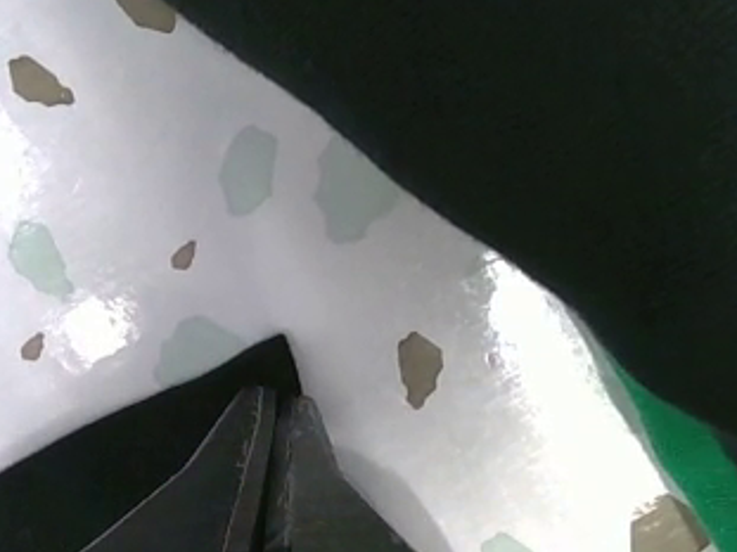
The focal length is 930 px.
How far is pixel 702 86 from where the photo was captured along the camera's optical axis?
0.068 m

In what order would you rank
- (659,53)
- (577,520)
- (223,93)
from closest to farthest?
(659,53), (223,93), (577,520)

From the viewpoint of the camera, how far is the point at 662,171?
2.80 inches

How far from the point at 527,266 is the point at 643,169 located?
17 millimetres

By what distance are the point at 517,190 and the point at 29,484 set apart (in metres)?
0.110

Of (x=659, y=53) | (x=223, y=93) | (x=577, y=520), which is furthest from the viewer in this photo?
(x=577, y=520)

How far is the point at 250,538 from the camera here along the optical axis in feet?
0.291

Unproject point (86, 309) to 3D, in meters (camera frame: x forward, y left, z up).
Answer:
(0.146, 0.045, -0.005)

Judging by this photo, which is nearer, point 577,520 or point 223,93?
point 223,93

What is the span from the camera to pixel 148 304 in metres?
0.146

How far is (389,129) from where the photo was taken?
0.271ft

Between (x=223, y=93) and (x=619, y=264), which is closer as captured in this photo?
(x=619, y=264)

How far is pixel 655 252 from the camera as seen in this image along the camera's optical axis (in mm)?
74

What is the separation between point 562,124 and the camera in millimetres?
73

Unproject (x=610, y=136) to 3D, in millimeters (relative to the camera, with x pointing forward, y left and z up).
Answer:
(72, -18, 11)

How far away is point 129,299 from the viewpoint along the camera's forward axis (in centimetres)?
14.6

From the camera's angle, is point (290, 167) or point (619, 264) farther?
point (290, 167)

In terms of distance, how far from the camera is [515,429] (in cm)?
15.7

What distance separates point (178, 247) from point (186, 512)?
0.059 meters

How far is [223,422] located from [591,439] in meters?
0.066

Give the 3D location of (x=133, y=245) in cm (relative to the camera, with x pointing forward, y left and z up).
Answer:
(14.4, 3.7, 0.5)

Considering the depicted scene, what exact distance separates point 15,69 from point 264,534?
0.083m
